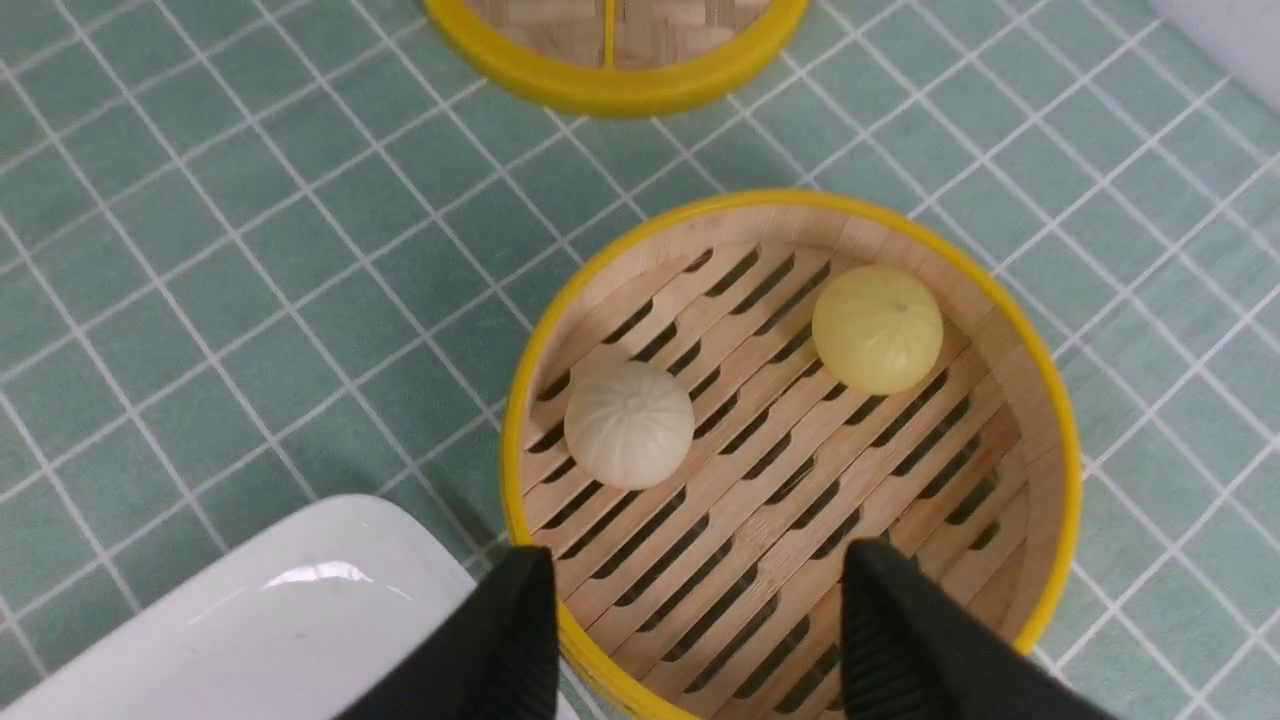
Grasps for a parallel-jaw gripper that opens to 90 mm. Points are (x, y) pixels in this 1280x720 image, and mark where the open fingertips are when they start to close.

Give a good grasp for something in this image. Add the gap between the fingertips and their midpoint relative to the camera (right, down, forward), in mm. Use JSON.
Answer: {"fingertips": [[599, 532], [656, 343]], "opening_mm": 87, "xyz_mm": [-12, 24, 382]}

